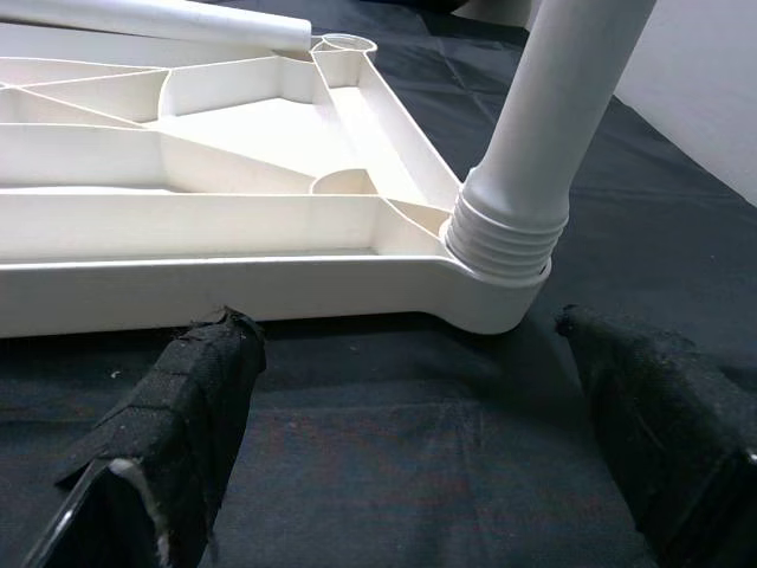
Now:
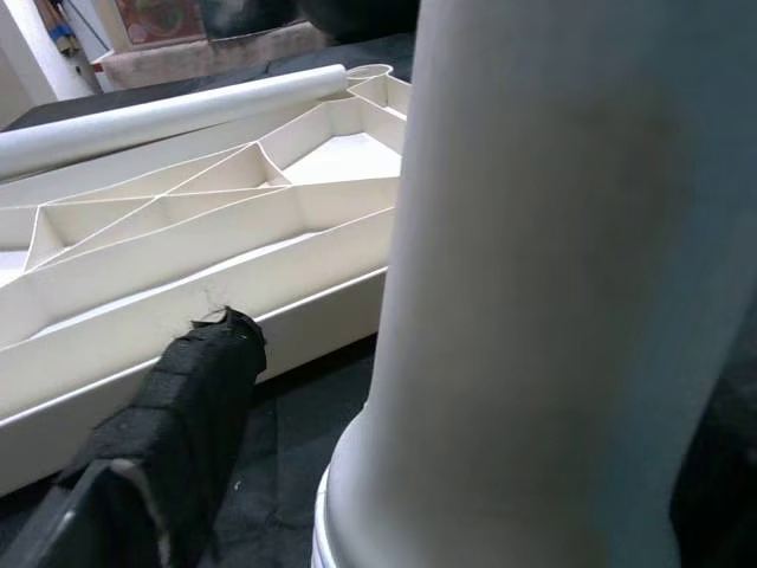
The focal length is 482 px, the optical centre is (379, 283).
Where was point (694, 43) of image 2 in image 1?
out of view
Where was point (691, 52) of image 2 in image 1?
out of view
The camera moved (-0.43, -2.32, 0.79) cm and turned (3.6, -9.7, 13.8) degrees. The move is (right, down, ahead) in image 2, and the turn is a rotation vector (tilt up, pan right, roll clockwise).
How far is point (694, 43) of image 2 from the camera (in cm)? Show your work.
Same point in image 1: out of view, so can't triangulate
Depth ≈ 4.3 cm
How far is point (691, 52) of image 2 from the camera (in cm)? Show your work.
Same point in image 1: out of view, so can't triangulate
Depth ≈ 4.4 cm
